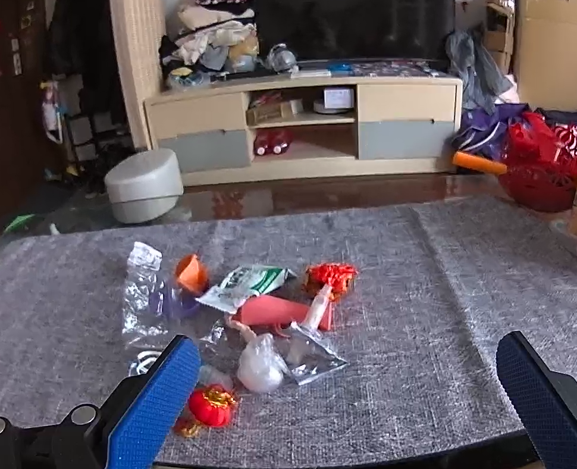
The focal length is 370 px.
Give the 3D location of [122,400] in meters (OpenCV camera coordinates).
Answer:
(-0.043, 0.041, 0.079)

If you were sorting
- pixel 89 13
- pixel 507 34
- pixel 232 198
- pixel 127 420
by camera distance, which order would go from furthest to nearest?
pixel 89 13 > pixel 507 34 > pixel 232 198 > pixel 127 420

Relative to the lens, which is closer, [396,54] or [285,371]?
[285,371]

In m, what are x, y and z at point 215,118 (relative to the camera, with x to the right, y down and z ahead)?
(-0.352, -0.531, 1.624)

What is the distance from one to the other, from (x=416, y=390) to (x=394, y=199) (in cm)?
37.1

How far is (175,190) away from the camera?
1.514 meters

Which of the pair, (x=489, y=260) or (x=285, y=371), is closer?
(x=285, y=371)

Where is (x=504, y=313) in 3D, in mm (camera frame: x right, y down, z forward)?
(230, 86, 338)

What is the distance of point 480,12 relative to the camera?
163.7 centimetres

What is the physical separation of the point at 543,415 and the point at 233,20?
6.451 ft

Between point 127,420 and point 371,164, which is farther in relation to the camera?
point 371,164

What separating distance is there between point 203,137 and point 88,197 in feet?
2.515

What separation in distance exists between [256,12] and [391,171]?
1098 mm

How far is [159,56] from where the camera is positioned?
1723 millimetres

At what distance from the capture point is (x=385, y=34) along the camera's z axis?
5.551ft

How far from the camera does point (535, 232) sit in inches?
17.93

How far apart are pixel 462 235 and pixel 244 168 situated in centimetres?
137.6

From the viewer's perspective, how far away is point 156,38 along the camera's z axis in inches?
65.49

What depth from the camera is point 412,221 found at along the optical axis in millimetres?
523

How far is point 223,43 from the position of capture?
167.1 cm

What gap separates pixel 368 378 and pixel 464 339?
0.106 meters

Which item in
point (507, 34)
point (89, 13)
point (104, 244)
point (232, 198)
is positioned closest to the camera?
point (104, 244)

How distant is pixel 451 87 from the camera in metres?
1.439
